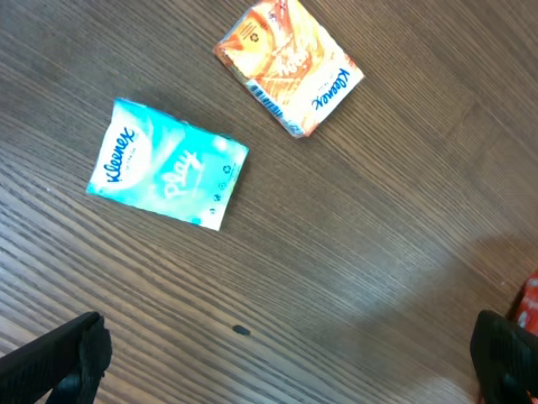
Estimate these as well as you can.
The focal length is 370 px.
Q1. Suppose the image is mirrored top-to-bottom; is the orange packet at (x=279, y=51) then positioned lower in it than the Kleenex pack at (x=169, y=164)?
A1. Yes

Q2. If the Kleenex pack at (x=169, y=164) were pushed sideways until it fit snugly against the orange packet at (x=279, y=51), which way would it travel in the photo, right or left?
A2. Right

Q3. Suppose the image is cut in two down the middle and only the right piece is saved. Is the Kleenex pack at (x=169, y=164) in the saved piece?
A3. No

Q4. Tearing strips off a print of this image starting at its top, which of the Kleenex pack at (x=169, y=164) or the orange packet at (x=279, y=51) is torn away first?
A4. The orange packet

